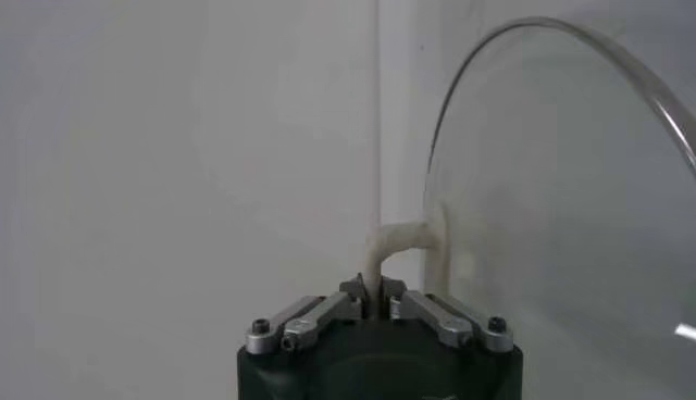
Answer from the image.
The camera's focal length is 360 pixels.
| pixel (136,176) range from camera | 42.9 cm |
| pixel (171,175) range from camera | 44.1 cm |
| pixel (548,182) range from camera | 20.8 cm |
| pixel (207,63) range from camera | 44.0 cm |
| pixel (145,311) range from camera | 44.7 cm |
